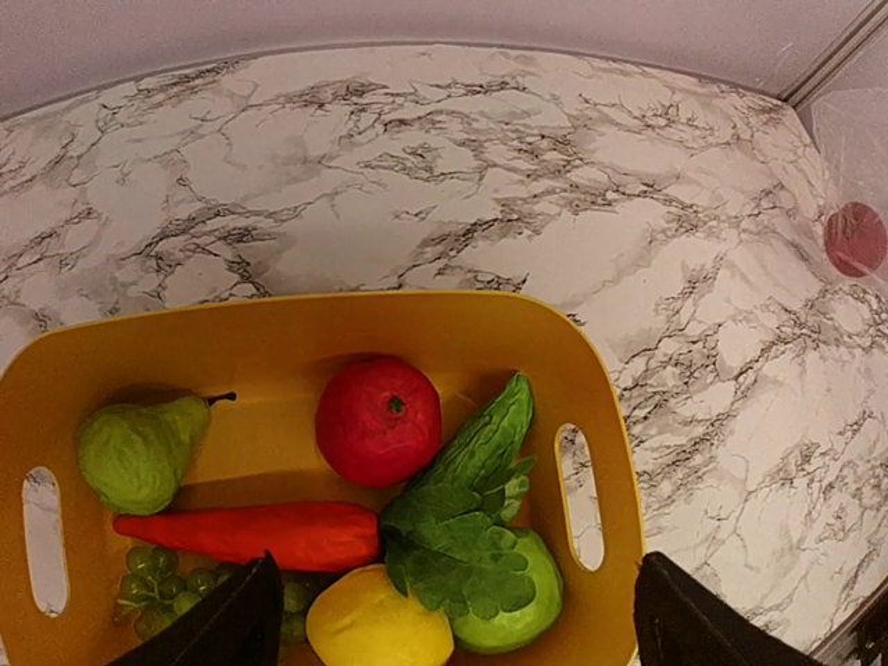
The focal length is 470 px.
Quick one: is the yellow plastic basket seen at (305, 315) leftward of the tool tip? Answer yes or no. yes
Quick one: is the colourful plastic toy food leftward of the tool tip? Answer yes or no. yes
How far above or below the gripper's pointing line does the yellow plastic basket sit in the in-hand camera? up: 1.1 cm
